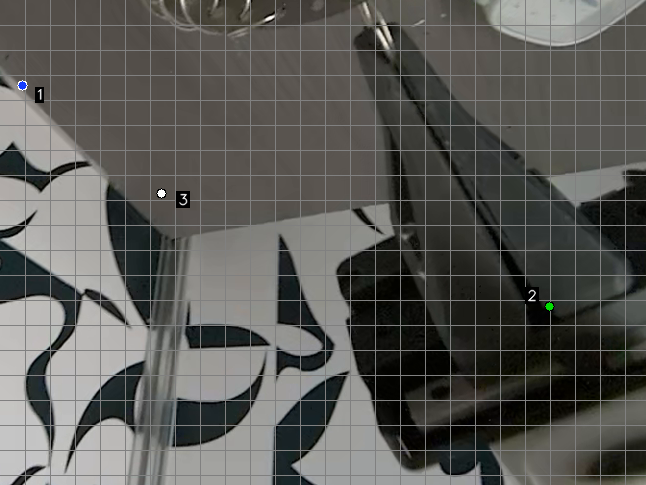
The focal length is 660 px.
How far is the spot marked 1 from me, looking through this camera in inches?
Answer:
roughly 23.6 inches
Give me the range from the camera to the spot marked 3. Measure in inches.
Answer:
roughly 30.4 inches
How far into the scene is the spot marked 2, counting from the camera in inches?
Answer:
roughly 7.7 inches
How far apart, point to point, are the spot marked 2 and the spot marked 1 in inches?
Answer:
roughly 21.8 inches
